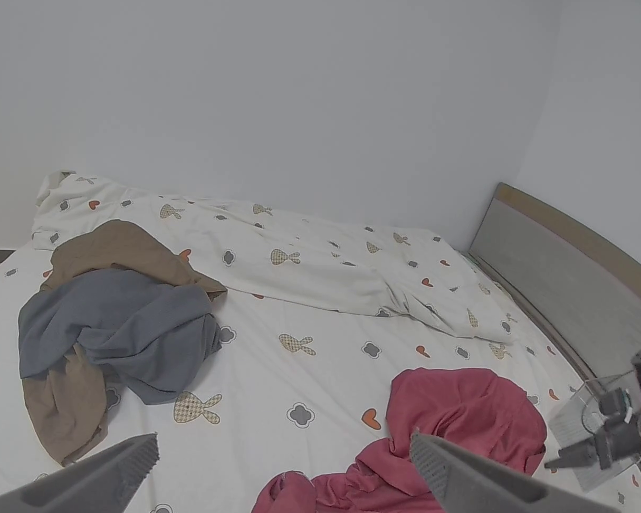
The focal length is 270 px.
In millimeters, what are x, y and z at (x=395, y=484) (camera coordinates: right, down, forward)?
(117, 309, 299)

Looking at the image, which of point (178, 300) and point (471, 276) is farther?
point (471, 276)

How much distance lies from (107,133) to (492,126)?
1658 mm

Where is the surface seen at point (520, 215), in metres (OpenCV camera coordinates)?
(0.938, -0.219, 1.168)

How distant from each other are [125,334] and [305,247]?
571 millimetres

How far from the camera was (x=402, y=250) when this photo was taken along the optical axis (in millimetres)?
1102

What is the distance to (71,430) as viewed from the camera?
0.25 meters

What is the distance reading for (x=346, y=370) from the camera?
0.54 metres

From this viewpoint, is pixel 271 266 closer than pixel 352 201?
Yes

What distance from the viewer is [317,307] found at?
70.4cm

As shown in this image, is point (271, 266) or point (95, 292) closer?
point (95, 292)

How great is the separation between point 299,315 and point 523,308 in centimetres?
104.5

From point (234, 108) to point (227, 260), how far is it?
592 millimetres

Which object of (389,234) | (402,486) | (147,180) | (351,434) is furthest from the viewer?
(389,234)

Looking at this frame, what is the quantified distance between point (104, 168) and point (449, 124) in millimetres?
1449

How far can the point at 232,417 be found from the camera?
1.227 ft

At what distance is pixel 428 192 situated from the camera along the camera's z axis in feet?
4.15

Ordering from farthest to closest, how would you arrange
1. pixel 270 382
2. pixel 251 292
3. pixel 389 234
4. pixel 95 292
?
pixel 389 234 > pixel 251 292 > pixel 270 382 > pixel 95 292

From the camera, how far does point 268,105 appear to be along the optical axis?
3.152 feet

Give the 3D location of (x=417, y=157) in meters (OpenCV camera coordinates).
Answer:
(0.423, -0.438, 1.176)

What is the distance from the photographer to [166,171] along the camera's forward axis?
0.96 metres

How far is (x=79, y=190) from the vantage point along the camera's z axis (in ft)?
2.44

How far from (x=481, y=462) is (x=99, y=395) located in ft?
1.50
